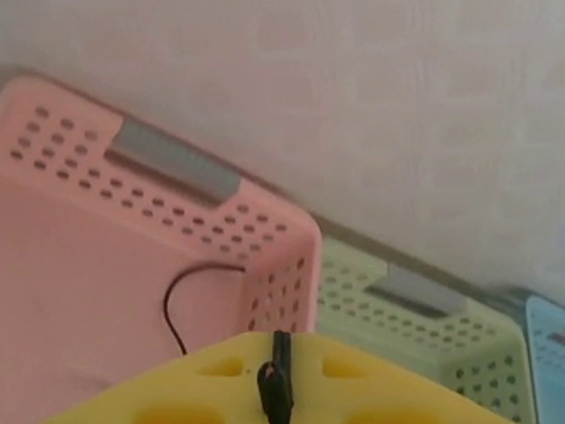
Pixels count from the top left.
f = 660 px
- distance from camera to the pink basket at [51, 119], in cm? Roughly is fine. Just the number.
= 36
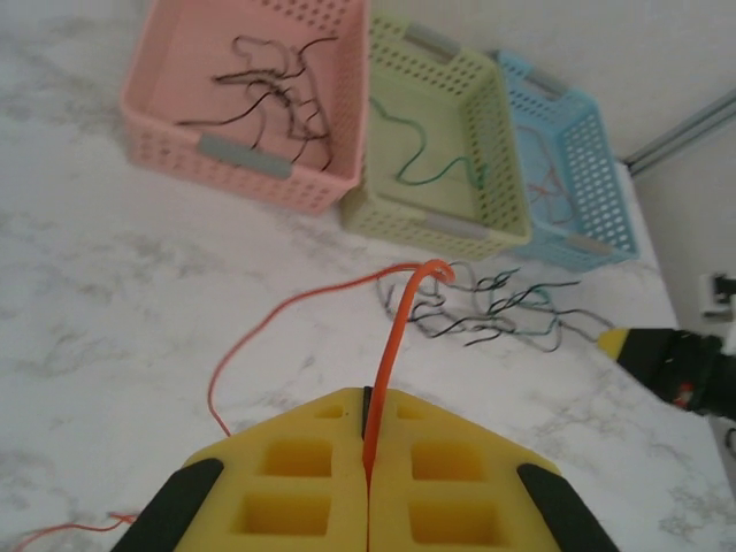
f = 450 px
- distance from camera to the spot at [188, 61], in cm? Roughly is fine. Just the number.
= 48
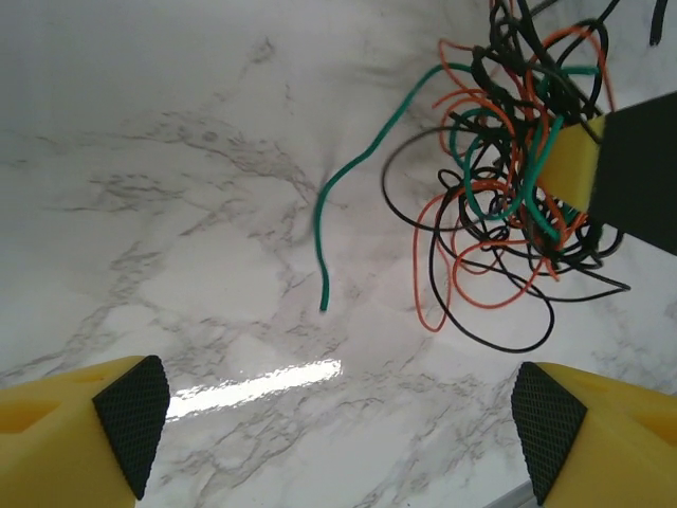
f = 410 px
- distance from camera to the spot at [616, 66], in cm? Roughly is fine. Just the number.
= 34
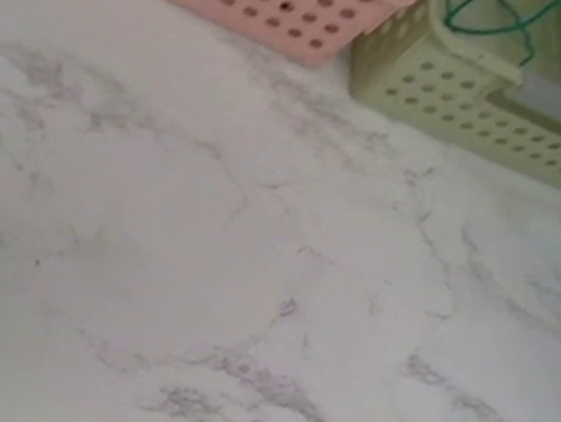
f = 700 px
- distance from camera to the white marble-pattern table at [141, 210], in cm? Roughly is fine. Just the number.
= 35
